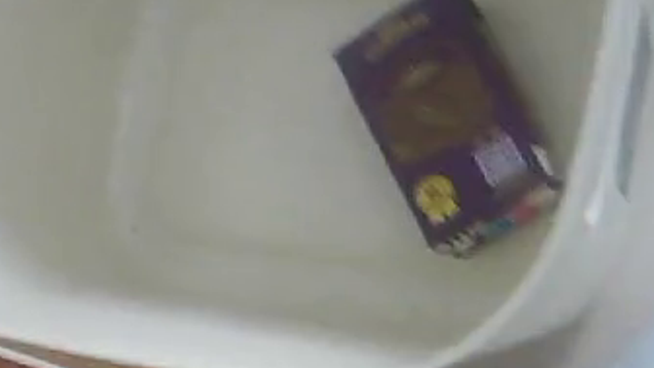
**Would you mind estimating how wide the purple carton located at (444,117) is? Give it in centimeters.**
5.1 centimeters or so.

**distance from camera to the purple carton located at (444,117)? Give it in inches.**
Its depth is about 12.8 inches.

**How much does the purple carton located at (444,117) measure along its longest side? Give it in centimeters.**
That's around 8.7 centimeters.

